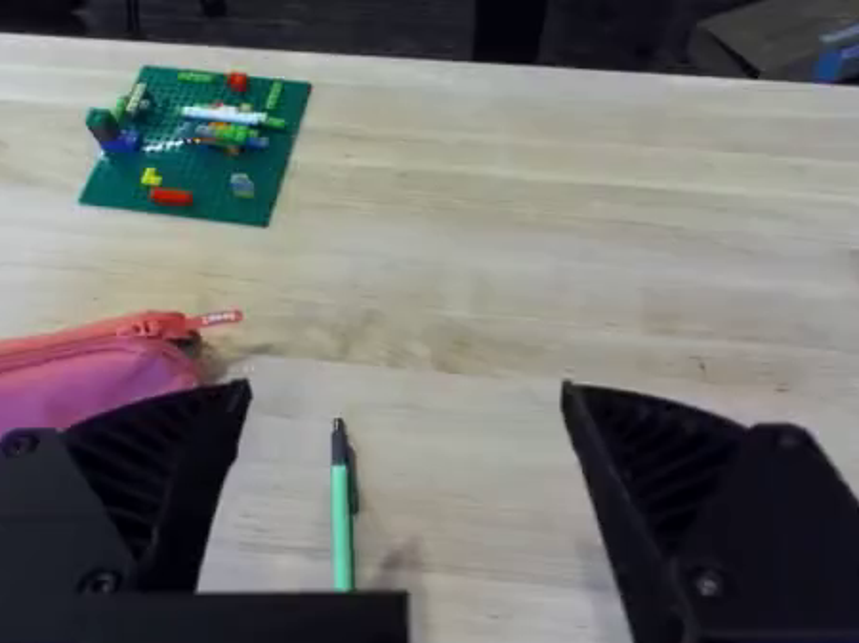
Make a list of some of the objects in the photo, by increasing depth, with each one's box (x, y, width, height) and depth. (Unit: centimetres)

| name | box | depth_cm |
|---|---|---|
| green pen | [330, 418, 29, 173] | 44.6 |
| red lego brick | [149, 187, 44, 19] | 56.5 |
| green lego baseplate | [80, 67, 231, 160] | 58.5 |

